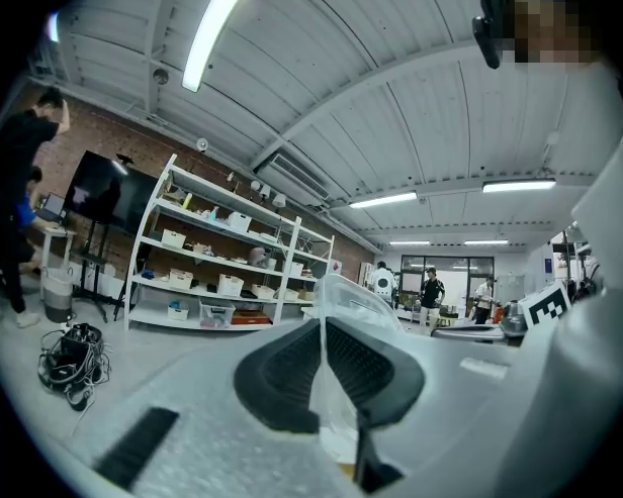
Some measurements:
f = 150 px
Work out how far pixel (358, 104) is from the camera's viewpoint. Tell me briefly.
From the lens, pixel (358, 104) is about 1233 millimeters away.
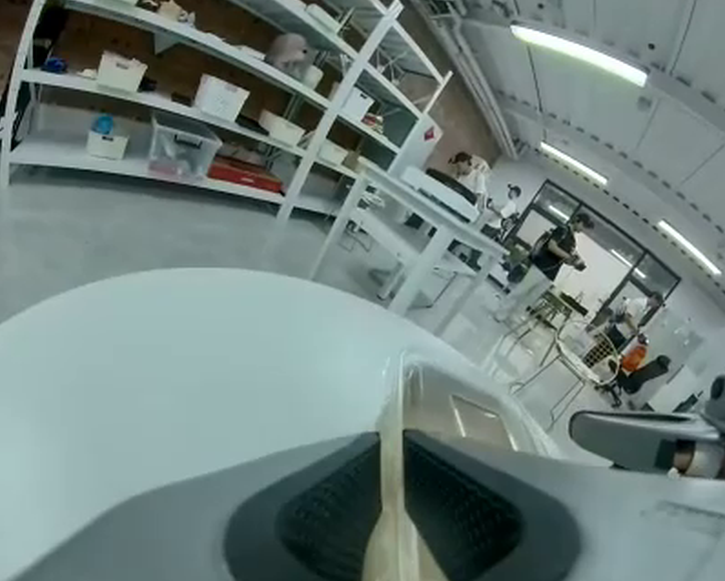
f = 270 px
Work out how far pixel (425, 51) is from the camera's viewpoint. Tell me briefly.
From the lens, pixel (425, 51) is about 2562 millimeters away.
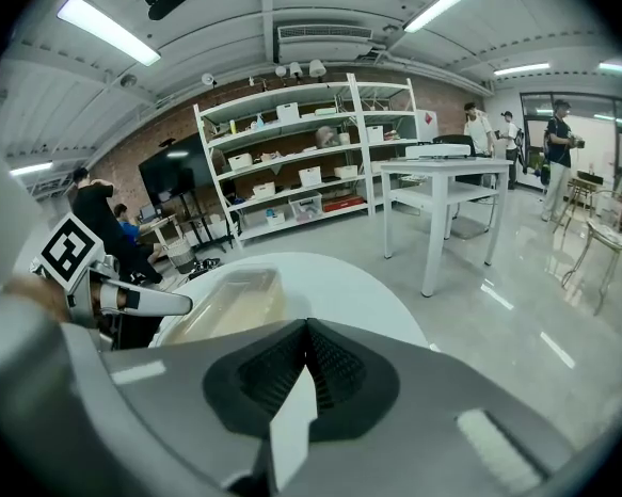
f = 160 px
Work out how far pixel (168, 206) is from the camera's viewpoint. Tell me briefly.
From the lens, pixel (168, 206) is about 2149 millimeters away.
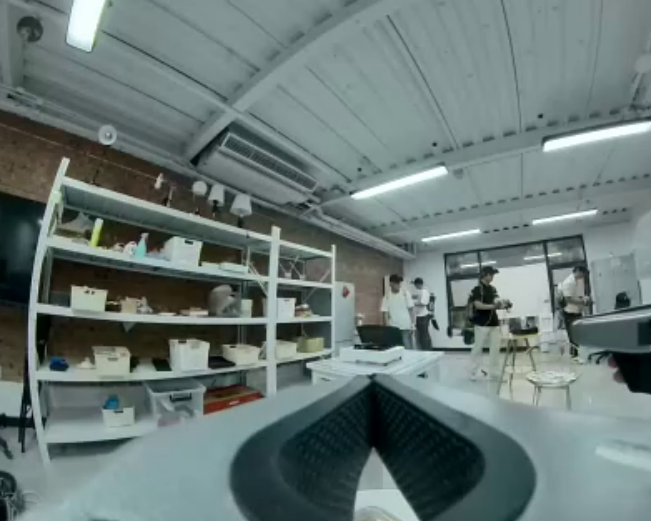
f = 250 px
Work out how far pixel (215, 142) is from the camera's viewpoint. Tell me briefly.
From the lens, pixel (215, 142) is about 2363 millimeters away.
